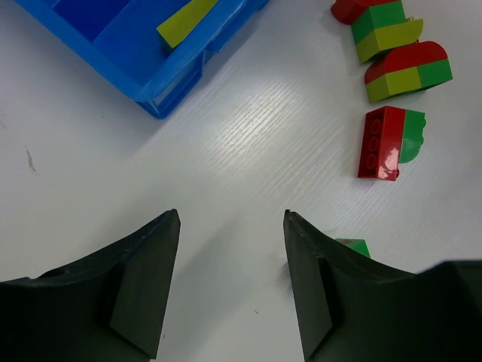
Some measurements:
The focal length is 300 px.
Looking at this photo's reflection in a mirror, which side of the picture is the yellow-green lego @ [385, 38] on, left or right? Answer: left
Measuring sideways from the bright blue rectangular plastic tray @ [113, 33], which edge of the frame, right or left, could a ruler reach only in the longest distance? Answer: right
